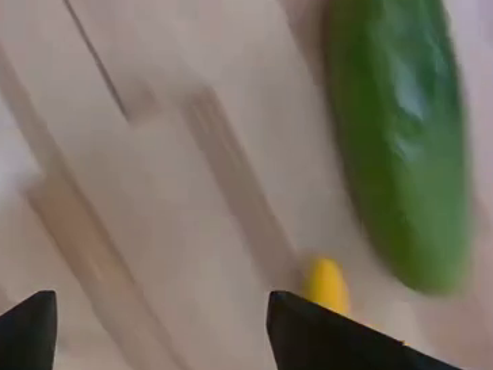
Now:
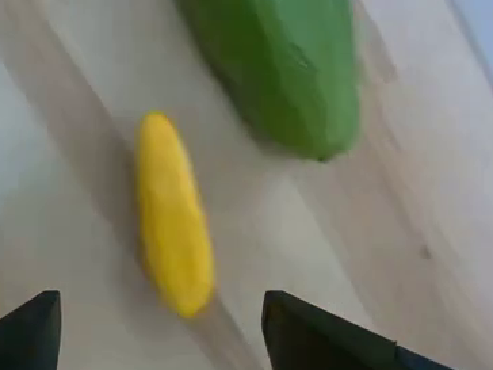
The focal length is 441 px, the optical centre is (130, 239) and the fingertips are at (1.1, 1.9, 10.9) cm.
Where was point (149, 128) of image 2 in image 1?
[324, 269]
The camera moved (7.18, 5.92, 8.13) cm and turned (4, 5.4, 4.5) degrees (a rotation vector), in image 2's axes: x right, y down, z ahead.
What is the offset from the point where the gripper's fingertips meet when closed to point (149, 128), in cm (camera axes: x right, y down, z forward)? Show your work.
Same point in image 1: (324, 269)
Lens distortion: small
Corrected for the turn = (324, 269) rotated by (-4, -5.4, -4.5) degrees = (280, 285)
Shift in y = 285 - 128 = 157 px
Pixels from centre = 285 - 239 = 46 px
Depth = (focal length * move down - pixels from centre * move ahead) / shift = (441 * 5.92 - 46 * 8.13) / 157 = (2610.72 - 373.98) / 157 = 2236.74 / 157 = 14.2 cm
Right of the camera = (x - centre x) * depth / focal length = (149 - 130) * 14.2 / 441 = 0.6 cm
Down from the camera = (y - centre y) * depth / focal length = (128 - 239) * 14.2 / 441 = -3.6 cm
Offset = (right, down, depth) - fingertips = (0.6, -3.6, 14.2) - (1.1, 1.9, 10.9) = (-0.5, -5.5, 3.3) cm
Would the fingertips close on that exact spot? no
